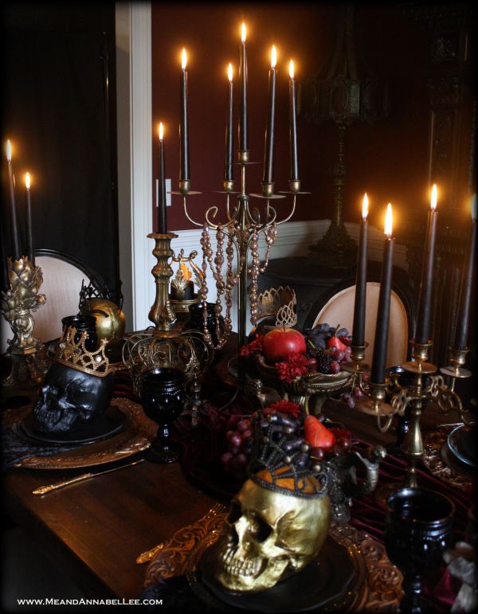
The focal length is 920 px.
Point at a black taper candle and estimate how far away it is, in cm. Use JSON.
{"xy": [383, 310], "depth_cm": 138.6}
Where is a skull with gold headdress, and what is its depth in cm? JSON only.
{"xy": [274, 515], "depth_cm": 126.5}
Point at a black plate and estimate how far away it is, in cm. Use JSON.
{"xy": [77, 430], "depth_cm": 177.8}
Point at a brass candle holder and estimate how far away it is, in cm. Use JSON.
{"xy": [238, 248], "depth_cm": 187.0}
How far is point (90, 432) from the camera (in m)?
1.767
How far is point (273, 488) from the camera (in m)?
1.272
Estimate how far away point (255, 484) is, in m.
1.286
